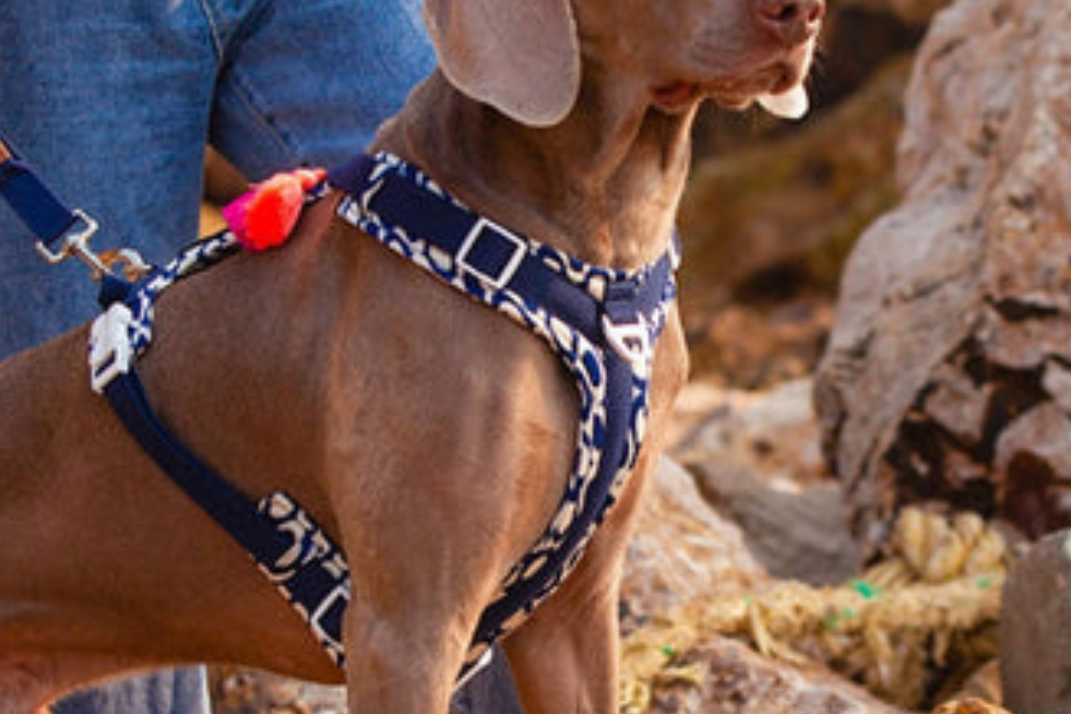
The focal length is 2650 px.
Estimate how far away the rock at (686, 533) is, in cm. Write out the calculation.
Endpoints: (662, 458), (710, 599)
Physical size ≈ 31.1 cm
Size in the image = √((710 - 662)² + (599 - 458)²) = 149 px
Depth = focal length × physical size / size in the image = 2650 × 31.1 / 149 = 553.1 cm
